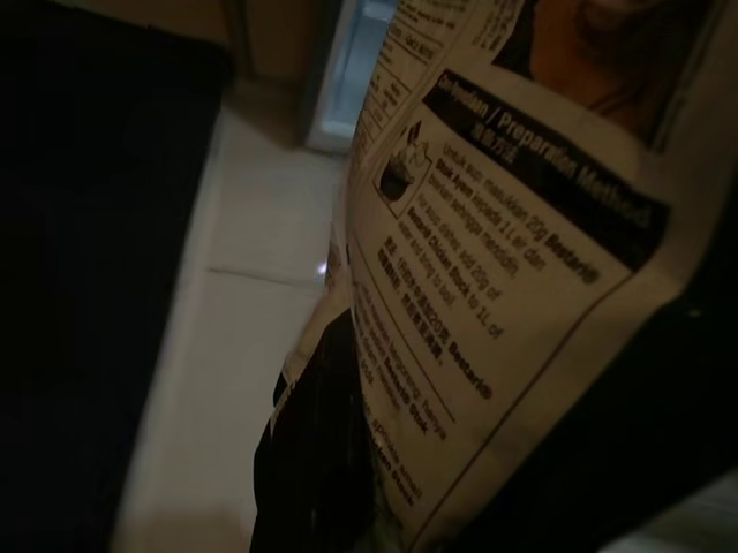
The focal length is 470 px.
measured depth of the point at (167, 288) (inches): 20
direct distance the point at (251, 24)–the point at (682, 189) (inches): 26
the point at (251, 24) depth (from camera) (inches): 24
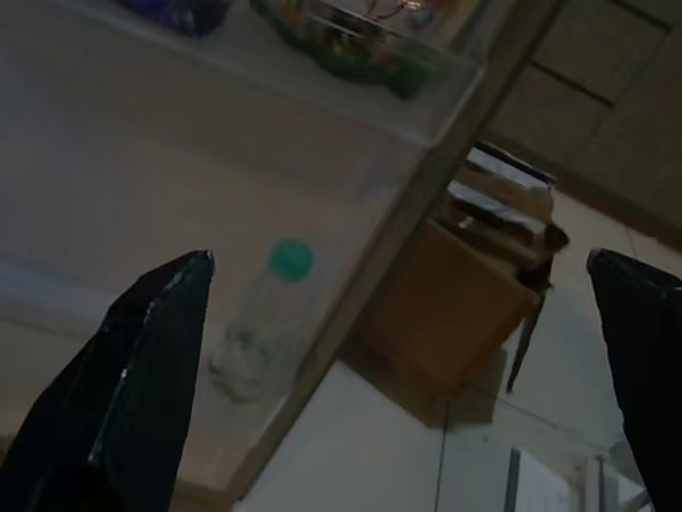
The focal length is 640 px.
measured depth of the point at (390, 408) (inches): 42
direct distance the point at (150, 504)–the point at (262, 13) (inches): 12
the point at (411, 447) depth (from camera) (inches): 41
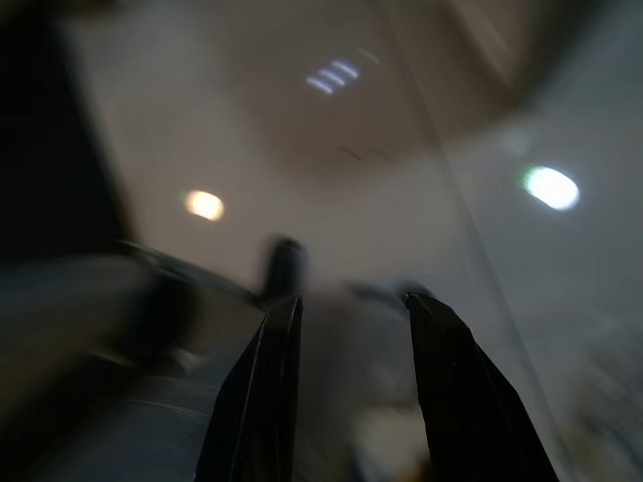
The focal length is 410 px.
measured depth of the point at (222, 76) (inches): 30
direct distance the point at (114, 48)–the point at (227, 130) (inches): 12
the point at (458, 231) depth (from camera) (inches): 23
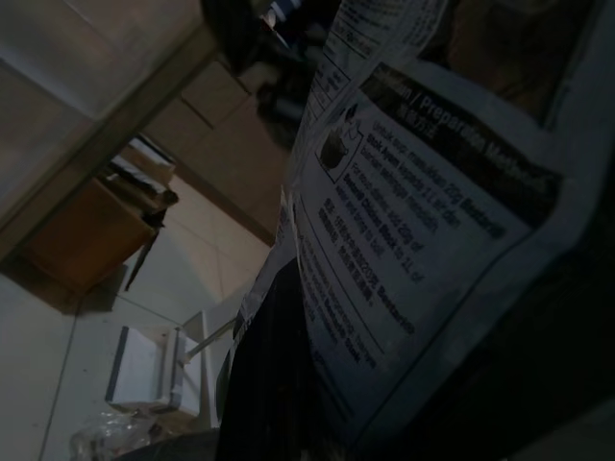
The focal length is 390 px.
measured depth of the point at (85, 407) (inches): 34
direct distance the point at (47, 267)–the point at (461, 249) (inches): 43
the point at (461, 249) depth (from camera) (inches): 3
